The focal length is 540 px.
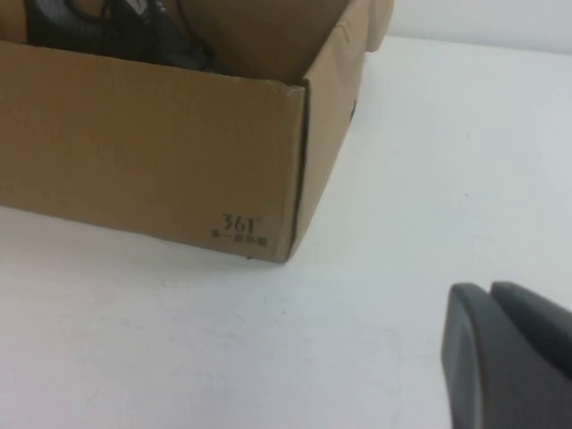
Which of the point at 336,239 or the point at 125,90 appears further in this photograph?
the point at 336,239

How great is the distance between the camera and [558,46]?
0.678 meters

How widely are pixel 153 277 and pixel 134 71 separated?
0.123 meters

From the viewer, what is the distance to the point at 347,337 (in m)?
0.300

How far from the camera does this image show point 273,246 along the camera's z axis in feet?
1.095

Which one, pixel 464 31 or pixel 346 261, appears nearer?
pixel 346 261

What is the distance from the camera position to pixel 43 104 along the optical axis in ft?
1.072

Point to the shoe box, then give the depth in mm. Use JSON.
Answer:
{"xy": [153, 144], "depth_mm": 317}

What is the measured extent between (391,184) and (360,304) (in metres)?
0.138

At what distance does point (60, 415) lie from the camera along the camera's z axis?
25.7 cm

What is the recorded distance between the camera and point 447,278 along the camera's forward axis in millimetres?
341

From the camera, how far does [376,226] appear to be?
382mm

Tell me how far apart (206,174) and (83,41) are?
21.0 centimetres

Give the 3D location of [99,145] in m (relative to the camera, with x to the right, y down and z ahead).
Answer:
(-0.110, -0.046, 0.332)

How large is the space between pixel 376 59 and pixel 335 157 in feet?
0.820

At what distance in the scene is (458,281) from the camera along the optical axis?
338mm

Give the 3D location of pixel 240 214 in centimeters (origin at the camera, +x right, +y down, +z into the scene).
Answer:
(-2.3, -0.3, 32.6)

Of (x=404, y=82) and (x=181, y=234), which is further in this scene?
(x=404, y=82)
